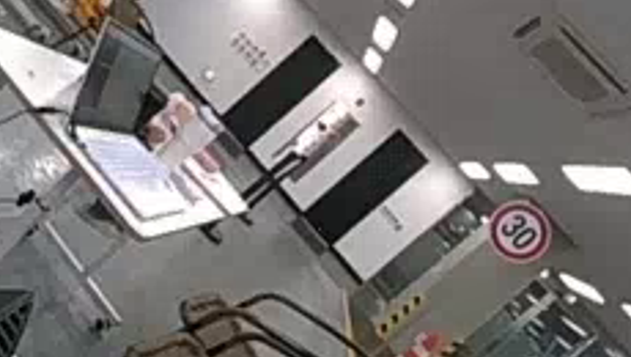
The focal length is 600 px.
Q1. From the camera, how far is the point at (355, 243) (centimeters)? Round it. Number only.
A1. 947

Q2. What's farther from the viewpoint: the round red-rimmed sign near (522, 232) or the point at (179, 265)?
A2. round red-rimmed sign near (522, 232)

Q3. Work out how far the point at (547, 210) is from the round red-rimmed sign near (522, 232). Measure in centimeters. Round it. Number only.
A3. 309

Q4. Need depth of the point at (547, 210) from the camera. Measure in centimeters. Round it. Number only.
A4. 766

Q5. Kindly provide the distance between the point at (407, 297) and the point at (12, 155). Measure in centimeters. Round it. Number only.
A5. 642

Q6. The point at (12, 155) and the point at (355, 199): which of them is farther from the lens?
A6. point at (355, 199)

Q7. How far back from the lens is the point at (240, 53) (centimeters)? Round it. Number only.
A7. 818

